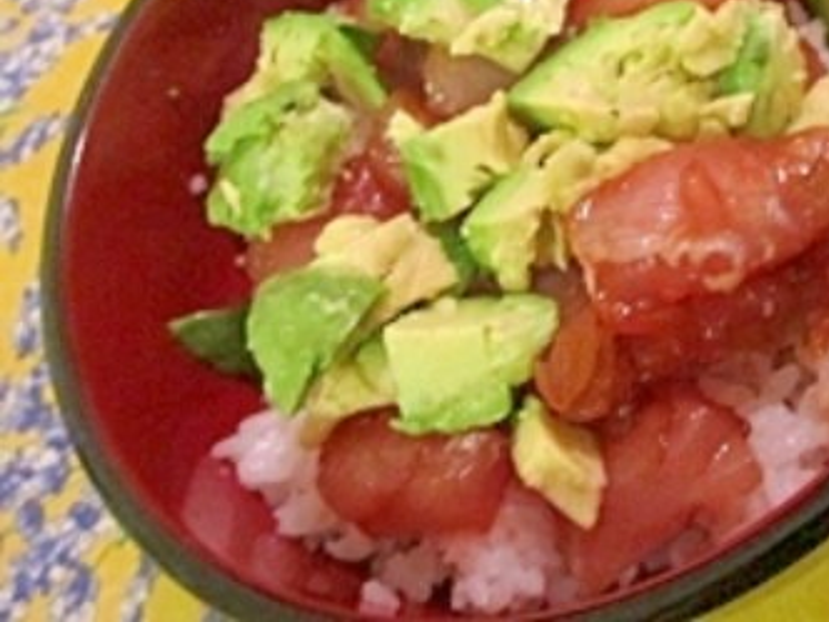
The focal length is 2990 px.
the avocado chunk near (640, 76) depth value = 42.2 centimetres
